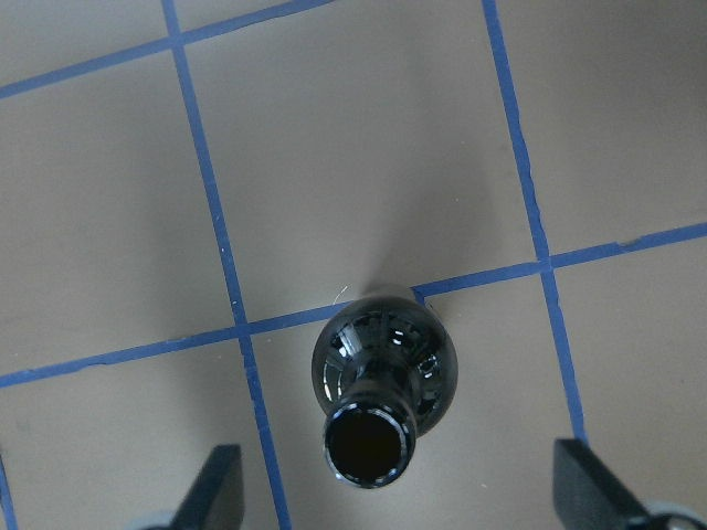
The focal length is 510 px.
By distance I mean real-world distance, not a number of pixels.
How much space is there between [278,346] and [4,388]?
0.246 meters

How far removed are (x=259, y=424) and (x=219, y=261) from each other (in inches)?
5.35

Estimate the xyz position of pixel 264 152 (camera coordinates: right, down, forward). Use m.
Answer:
(-0.076, -0.086, 0.404)

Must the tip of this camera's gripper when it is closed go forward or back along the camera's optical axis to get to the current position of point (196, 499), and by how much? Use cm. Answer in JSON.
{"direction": "back", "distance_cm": 4.4}

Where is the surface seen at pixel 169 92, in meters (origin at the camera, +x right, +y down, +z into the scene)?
(-0.154, -0.137, 0.411)

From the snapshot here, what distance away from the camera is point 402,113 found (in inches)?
15.40

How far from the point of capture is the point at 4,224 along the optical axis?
1.415ft

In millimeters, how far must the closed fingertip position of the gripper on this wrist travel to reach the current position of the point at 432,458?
260

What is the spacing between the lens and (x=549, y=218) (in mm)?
382

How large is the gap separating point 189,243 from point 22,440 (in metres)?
0.228

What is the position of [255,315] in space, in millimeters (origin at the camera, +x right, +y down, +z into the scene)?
(-84, 43, 410)

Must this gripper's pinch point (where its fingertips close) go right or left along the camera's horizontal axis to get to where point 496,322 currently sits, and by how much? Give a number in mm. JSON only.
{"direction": "right", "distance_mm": 93}

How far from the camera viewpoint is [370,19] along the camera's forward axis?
1.283 feet

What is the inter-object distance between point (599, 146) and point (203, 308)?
1.081 ft

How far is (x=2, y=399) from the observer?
1.434 feet

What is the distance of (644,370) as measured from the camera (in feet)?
1.240

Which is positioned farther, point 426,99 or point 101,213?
point 101,213

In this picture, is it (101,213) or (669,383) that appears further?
(101,213)

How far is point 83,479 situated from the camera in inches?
16.98

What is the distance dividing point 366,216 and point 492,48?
0.517 feet

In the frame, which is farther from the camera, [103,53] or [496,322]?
[103,53]

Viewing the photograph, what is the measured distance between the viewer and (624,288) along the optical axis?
0.378m

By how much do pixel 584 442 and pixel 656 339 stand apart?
0.093m

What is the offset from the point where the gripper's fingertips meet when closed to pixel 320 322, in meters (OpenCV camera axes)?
(-0.042, -0.011, 0.244)

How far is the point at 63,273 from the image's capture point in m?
0.427
